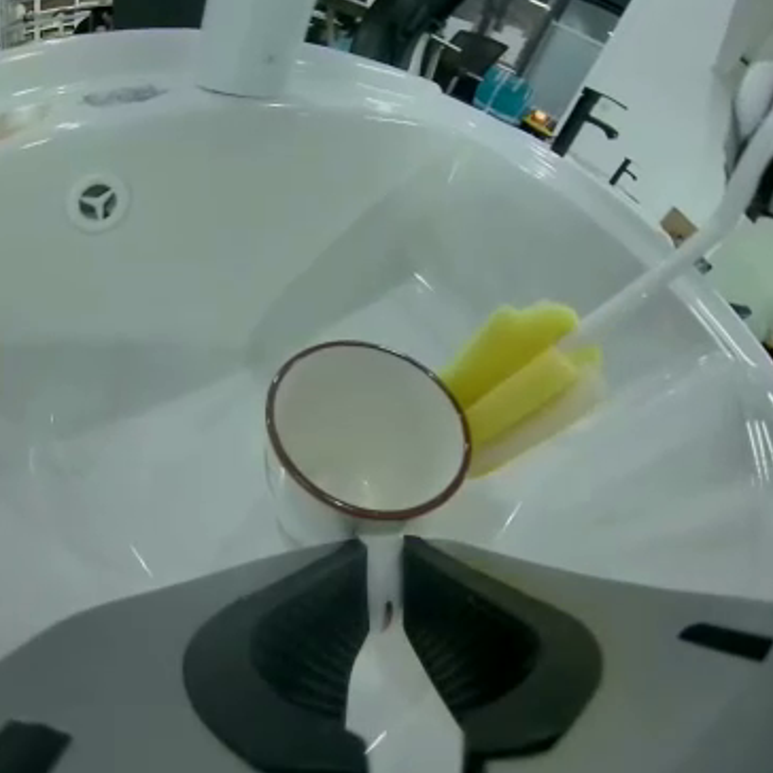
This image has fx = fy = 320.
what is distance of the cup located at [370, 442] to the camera Around 0.124 meters.
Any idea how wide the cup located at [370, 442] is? Around 0.077 meters.
